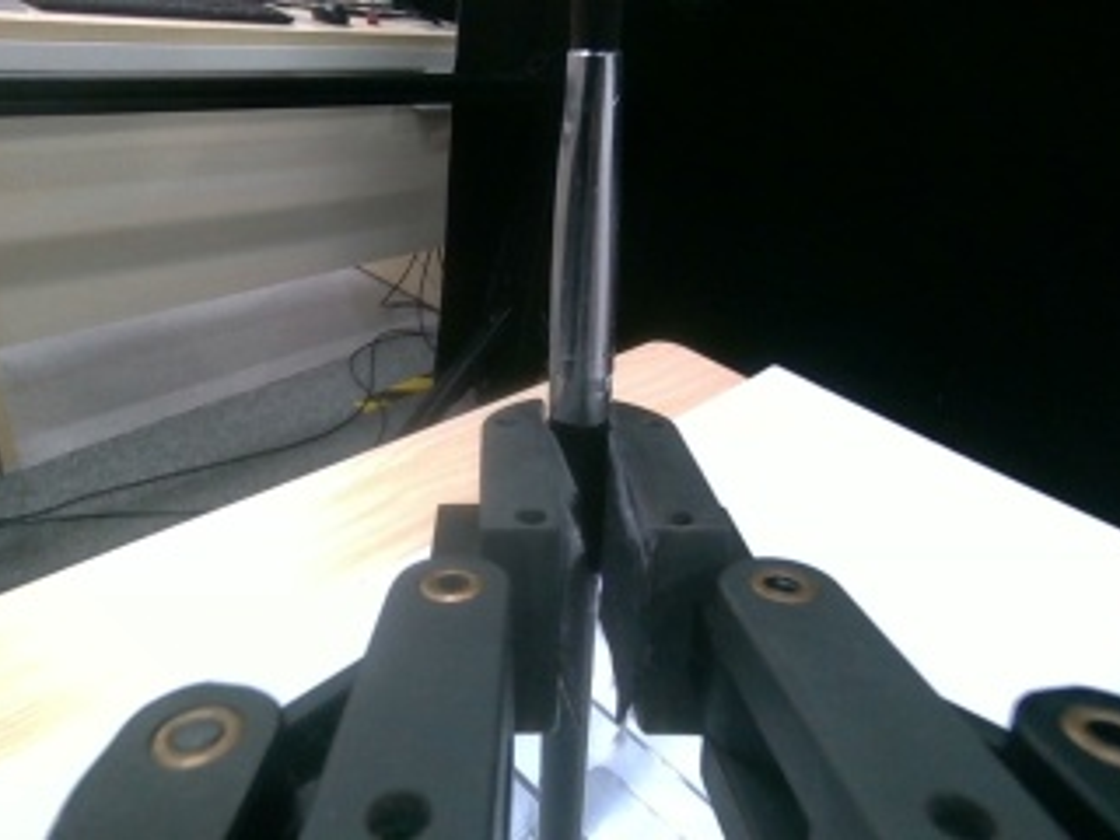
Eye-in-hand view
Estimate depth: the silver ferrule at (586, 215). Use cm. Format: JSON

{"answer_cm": 9.0}

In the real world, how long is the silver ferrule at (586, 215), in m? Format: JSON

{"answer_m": 0.044}

